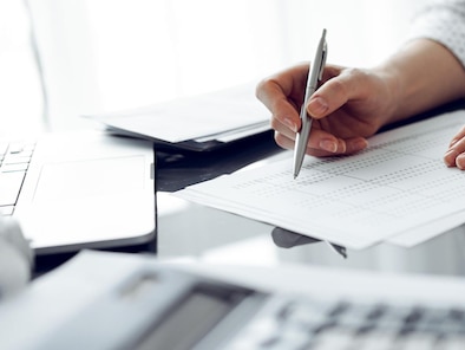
Where along the depth axis is the silver pen at (x=303, y=110), counting from the camera? Reply in plain English.
Answer:
Close to 124.6 cm.
Distance from the silver pen at (x=303, y=110) to the white paper at (x=359, y=189)? Reply in plain English.
Answer:
Looks like 14.4 cm.
what is distance of the white paper at (x=359, y=189) to the camera
Reply in plain English.
Answer:
It's 113.4 cm away.
what depth is the spot at pixel (x=96, y=200) at
Reply in plain English.
Answer:
The camera is 112.2 cm from the spot at pixel (x=96, y=200).
Depth reading at the spot at pixel (x=251, y=201)? Reply in plain English.
Answer:
Maybe 112.1 cm.
Report the depth value at the spot at pixel (x=227, y=228). Reply in plain English.
Answer:
The spot at pixel (x=227, y=228) sits about 106.8 cm away.
Estimate the camera's range to the spot at pixel (x=268, y=195). Reply in plain English.
Answer:
It's roughly 113.4 cm from the lens.
